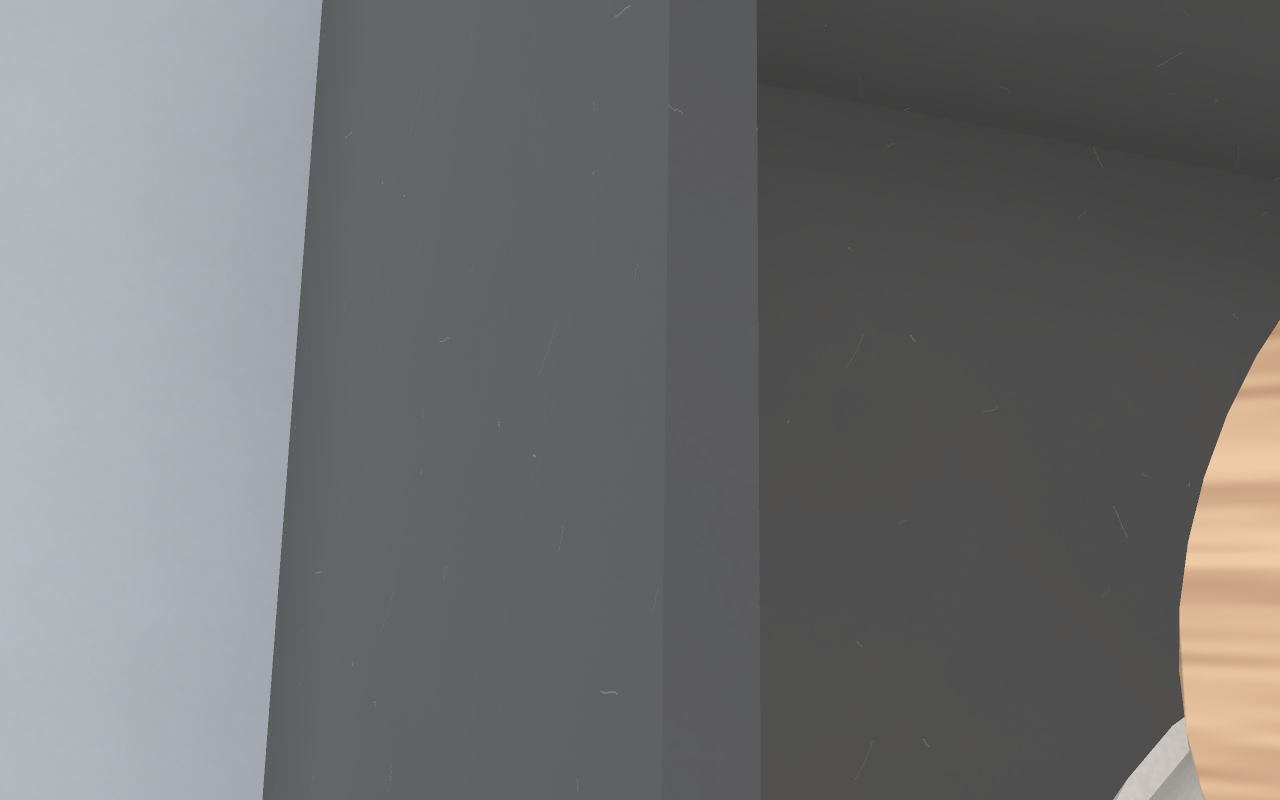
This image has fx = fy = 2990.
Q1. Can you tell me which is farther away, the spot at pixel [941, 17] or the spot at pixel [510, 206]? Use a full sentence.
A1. Between the spot at pixel [510, 206] and the spot at pixel [941, 17], the one that lies farther from the camera is the spot at pixel [941, 17].

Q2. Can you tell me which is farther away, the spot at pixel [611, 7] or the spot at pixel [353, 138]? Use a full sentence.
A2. Between the spot at pixel [353, 138] and the spot at pixel [611, 7], the one that lies farther from the camera is the spot at pixel [353, 138].

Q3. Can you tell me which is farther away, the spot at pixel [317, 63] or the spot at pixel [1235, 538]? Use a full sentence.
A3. Between the spot at pixel [1235, 538] and the spot at pixel [317, 63], the one that lies farther from the camera is the spot at pixel [317, 63].

